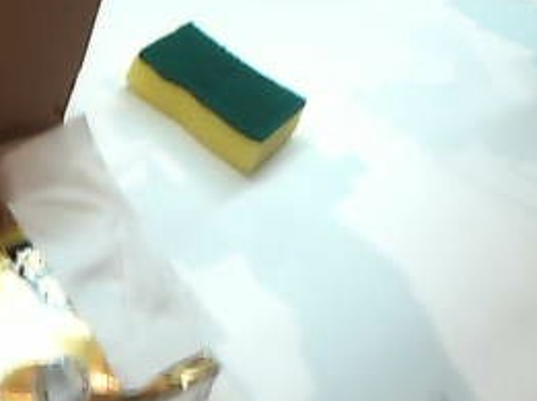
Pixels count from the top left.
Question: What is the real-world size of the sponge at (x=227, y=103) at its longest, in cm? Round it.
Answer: Probably 11cm.

